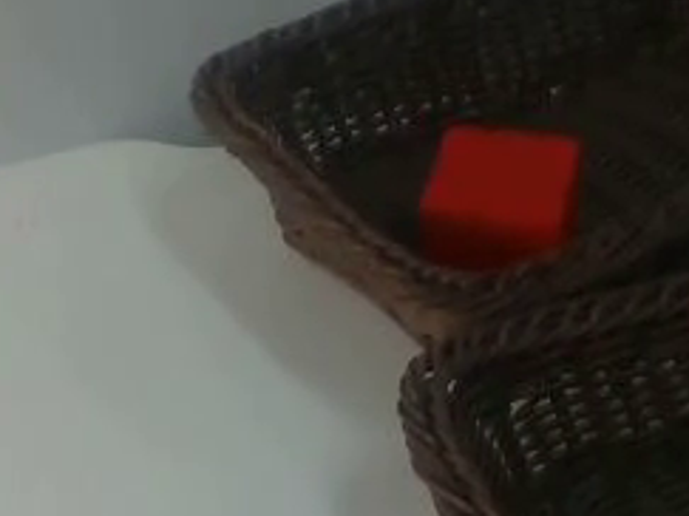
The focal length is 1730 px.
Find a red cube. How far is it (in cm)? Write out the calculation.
Position in the image: (500, 199)
Opposite edges: (423, 198), (574, 198)
Size in pixels = 574 - 423 = 151 px
Physical size ~ 5.2 cm
Depth = focal length * physical size / size in pixels = 1730 * 5.2 / 151 = 59.6 cm
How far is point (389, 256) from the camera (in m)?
0.57
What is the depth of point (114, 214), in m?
0.72
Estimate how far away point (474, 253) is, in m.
0.61
